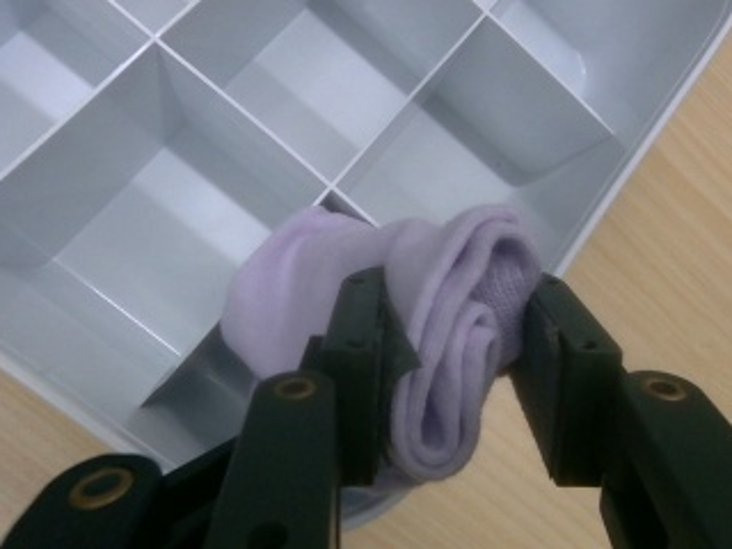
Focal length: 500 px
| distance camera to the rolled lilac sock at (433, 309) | 0.081 meters. |
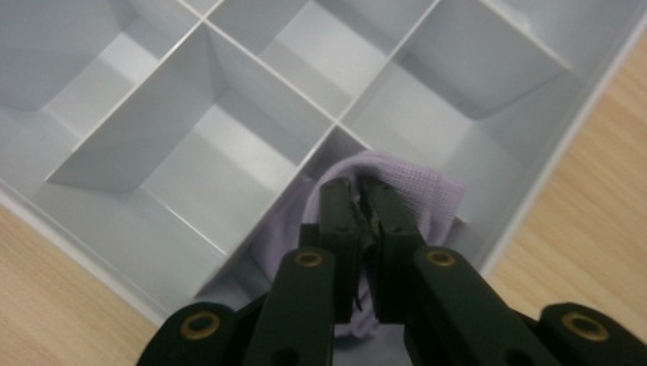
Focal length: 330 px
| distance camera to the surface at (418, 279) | 0.065 meters. |
